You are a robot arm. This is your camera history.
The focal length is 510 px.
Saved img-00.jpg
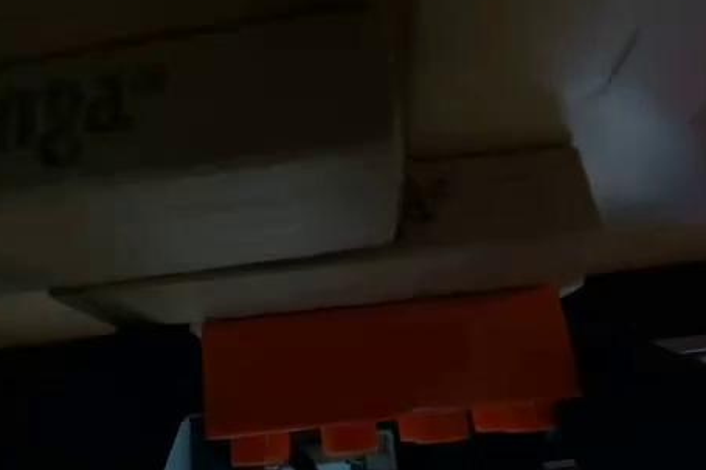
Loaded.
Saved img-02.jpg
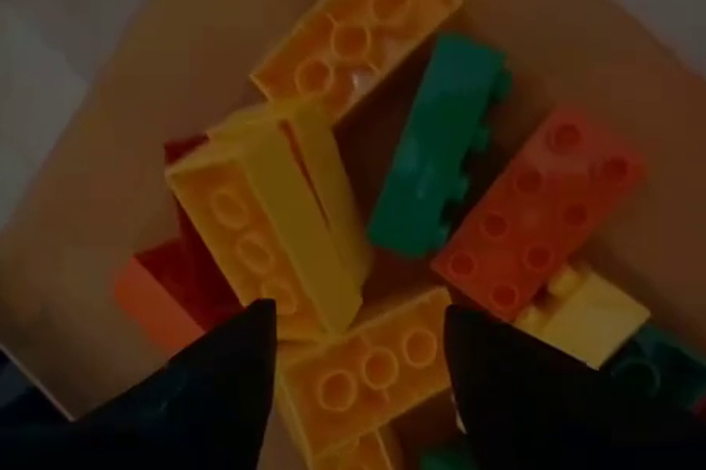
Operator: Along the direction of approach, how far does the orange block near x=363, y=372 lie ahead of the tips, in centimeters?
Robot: 3.8
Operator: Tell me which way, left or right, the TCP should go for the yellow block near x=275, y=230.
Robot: left
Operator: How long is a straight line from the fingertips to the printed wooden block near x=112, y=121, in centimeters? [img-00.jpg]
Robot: 7.7
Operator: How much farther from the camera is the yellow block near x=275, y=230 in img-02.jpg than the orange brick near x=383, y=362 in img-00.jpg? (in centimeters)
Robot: 5.1
